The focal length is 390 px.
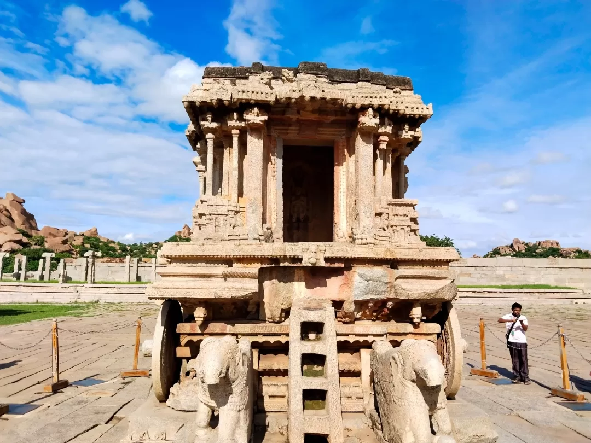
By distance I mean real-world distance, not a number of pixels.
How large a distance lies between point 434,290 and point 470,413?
4.60 feet

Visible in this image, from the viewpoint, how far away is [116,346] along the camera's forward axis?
10.3 meters

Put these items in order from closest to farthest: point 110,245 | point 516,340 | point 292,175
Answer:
point 516,340, point 292,175, point 110,245

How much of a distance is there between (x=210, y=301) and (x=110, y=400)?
2.79 m

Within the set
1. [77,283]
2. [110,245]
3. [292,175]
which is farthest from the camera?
[110,245]

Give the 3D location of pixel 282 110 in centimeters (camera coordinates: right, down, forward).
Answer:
(-23, -201, 702)

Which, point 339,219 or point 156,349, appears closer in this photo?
point 156,349

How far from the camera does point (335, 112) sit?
7008 mm

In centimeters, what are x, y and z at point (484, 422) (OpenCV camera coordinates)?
(202, 215, 413)

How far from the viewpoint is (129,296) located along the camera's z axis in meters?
21.9

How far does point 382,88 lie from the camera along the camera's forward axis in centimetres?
780

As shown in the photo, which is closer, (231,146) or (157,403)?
(157,403)

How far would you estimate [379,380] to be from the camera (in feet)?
13.6

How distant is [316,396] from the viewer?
4309 mm

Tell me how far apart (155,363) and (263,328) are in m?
1.34

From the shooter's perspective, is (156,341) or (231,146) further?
(231,146)

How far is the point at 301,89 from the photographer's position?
21.2ft

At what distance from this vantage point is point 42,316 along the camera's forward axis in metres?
16.0

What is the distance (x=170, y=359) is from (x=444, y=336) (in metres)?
3.72

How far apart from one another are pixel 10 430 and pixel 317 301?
4.05 metres

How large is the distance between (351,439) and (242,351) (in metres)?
1.50

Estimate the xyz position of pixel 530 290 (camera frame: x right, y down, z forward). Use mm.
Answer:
(13024, 3806, 21422)

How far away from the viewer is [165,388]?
475 cm
